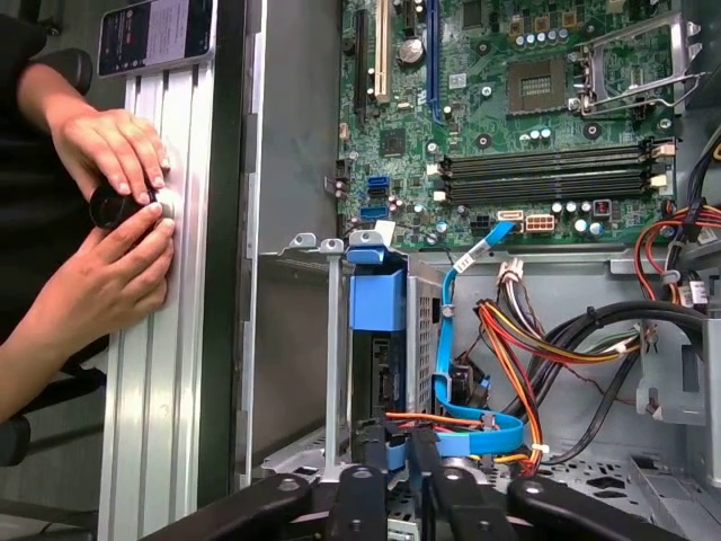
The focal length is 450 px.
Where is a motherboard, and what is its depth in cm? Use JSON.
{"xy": [477, 124], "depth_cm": 34.2}
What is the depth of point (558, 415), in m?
0.32
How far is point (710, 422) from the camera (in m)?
0.16
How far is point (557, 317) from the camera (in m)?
0.32
